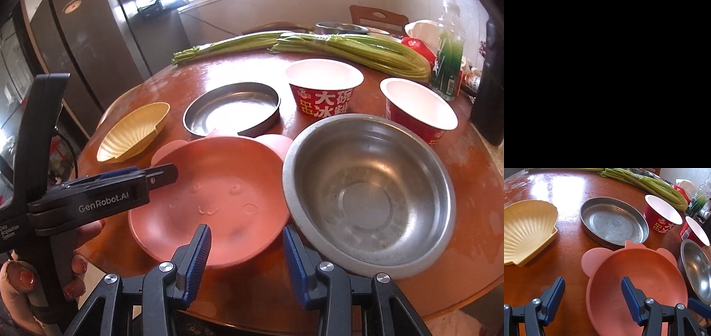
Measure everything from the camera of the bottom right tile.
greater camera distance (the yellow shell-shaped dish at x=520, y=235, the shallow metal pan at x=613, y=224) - the shallow metal pan
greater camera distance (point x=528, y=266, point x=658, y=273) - point x=658, y=273
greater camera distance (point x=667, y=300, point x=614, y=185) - point x=614, y=185
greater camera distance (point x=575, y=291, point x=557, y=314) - point x=575, y=291
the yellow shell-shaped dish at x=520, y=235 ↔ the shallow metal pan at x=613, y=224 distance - 6.9 inches
